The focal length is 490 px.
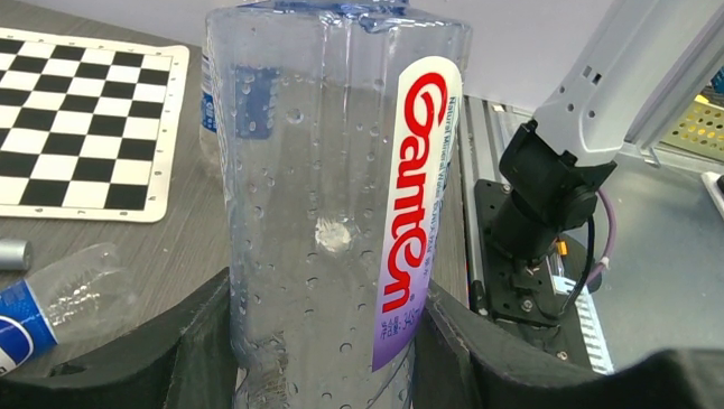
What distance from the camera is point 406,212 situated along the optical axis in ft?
0.31

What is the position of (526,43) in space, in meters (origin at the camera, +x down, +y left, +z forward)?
(-0.228, -0.230, 0.705)

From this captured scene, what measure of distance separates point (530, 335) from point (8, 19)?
2.526 ft

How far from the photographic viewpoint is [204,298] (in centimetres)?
11.1

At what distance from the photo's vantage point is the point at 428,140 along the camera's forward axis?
3.57 inches

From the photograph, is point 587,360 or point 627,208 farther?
point 627,208

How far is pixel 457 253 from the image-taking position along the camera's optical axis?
520 mm

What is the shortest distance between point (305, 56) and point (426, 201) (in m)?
0.04

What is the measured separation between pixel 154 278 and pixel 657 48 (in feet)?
1.41

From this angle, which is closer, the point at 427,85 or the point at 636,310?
the point at 427,85

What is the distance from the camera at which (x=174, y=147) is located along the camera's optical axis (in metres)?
0.53

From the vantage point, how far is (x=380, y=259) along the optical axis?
3.79 inches

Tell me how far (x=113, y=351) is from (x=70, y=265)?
0.999 ft

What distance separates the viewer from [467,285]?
0.49 metres

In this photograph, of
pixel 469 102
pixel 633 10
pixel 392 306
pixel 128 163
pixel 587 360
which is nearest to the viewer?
pixel 392 306

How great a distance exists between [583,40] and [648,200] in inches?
9.28

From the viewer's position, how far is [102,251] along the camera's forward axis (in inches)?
13.63

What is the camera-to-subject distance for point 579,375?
0.07 meters

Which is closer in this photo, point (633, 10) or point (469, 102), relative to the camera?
point (633, 10)

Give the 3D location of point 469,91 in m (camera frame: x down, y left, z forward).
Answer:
(-0.174, -0.163, 0.765)

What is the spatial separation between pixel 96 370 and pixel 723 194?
86.0 centimetres

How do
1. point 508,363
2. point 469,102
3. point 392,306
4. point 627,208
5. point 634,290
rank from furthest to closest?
point 469,102
point 627,208
point 634,290
point 392,306
point 508,363

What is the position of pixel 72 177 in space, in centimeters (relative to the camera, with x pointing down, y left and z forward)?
(-2.7, 28.9, 46.3)
